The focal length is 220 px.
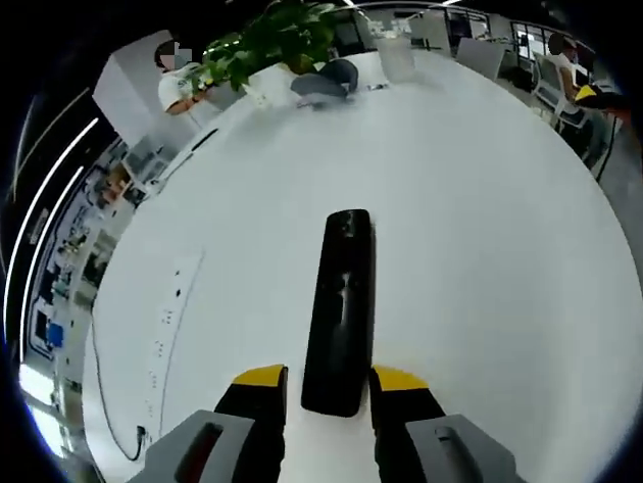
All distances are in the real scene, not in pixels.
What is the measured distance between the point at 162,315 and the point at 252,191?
0.684ft

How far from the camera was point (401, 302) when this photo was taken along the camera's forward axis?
140mm

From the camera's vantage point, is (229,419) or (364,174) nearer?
(229,419)

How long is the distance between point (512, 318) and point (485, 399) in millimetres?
62

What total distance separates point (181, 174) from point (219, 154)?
16.6 cm

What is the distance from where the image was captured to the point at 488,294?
11.9cm

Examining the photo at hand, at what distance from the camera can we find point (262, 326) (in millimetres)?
165

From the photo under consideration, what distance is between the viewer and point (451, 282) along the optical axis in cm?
13.5

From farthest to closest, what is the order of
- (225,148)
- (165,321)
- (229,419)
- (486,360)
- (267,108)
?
(267,108), (225,148), (165,321), (486,360), (229,419)

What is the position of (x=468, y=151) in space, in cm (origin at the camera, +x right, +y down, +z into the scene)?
(17.7, -11.5, 20.2)

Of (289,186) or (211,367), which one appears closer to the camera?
(211,367)

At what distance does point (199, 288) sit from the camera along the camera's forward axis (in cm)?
21.5

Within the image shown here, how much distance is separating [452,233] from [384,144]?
15.3 cm

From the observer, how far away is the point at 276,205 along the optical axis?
24.4 cm

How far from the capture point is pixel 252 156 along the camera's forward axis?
1.145ft

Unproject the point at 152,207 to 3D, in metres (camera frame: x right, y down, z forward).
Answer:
(-0.466, -0.104, 0.456)

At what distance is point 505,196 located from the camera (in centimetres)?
15.4

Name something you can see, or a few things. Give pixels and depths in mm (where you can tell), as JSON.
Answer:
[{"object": "long black remote control", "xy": [341, 304], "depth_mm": 137}, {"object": "potted green plant", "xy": [280, 38]}, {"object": "white power strip", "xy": [167, 324], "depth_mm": 204}, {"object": "white round table", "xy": [484, 252], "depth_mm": 136}]
